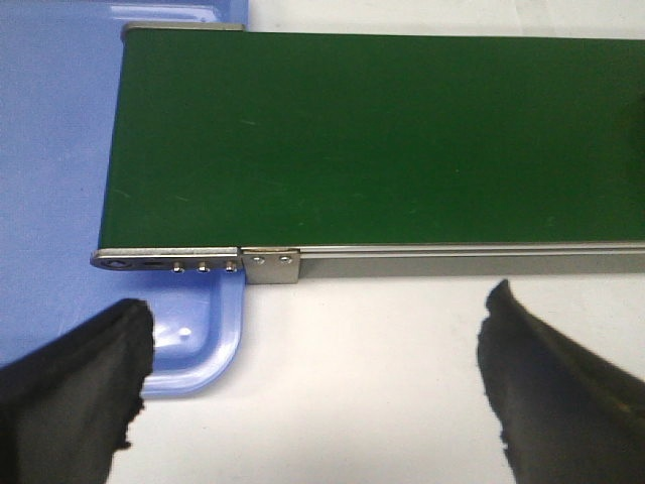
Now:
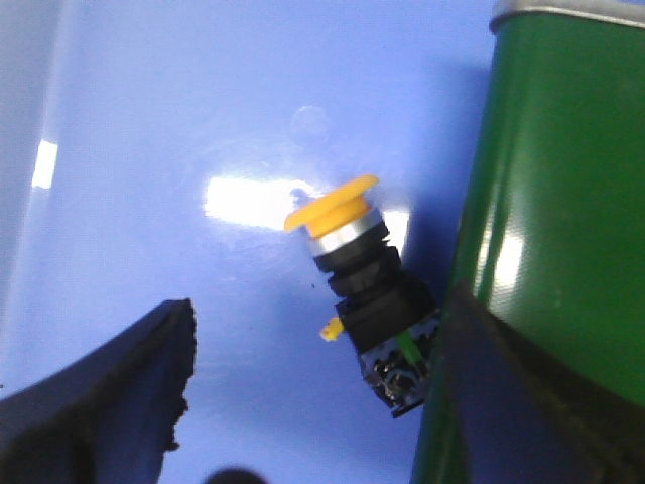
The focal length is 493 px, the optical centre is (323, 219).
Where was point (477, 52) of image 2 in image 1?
hidden
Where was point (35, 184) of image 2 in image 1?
out of view
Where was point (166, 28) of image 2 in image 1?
out of view
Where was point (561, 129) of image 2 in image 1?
[148, 70]
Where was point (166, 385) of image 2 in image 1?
on the gripper
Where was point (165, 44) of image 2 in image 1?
out of view
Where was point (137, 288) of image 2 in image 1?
out of view
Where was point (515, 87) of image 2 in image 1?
[128, 59]
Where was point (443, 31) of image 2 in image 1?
hidden
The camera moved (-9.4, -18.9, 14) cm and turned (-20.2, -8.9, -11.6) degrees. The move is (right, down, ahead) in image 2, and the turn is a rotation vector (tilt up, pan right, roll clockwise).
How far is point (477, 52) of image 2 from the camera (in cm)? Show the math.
In image 1: hidden, so can't triangulate
Depth by eye ≈ 19.6 cm
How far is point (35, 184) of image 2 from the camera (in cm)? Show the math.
In image 1: out of view, so can't triangulate
Depth by eye ≈ 20.3 cm
